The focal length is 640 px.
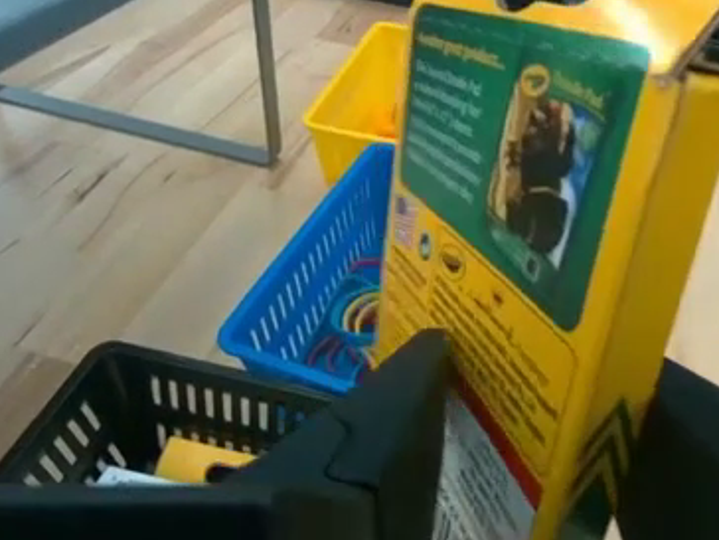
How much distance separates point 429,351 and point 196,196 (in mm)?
329

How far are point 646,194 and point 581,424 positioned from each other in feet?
0.095

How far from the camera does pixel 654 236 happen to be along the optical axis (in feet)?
0.212

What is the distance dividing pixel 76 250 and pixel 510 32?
12.99 inches

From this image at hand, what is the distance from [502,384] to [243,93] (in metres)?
0.445

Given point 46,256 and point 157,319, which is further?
point 46,256

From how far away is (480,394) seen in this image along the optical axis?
0.093 m

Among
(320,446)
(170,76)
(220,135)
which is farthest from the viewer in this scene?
(170,76)

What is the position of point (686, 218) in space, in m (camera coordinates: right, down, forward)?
(0.036, -0.006, 0.065)

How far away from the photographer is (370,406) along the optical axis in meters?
0.076

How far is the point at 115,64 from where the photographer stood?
52.0 cm

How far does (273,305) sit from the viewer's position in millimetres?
270

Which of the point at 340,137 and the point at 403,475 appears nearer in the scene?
the point at 403,475

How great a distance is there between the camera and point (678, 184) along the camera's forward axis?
0.063m

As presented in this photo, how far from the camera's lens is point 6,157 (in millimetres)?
428

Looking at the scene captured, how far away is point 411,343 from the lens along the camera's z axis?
9.7 centimetres

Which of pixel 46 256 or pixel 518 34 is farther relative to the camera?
pixel 46 256

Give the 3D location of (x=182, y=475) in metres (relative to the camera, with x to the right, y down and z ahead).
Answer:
(-0.063, 0.075, 0.250)

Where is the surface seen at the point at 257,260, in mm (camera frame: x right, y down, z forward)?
(-53, -6, 360)

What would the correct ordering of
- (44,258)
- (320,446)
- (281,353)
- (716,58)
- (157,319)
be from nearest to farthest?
(320,446)
(281,353)
(157,319)
(44,258)
(716,58)

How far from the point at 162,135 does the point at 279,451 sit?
16.26 inches

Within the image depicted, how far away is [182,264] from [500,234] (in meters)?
0.294

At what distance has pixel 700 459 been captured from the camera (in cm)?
6.2
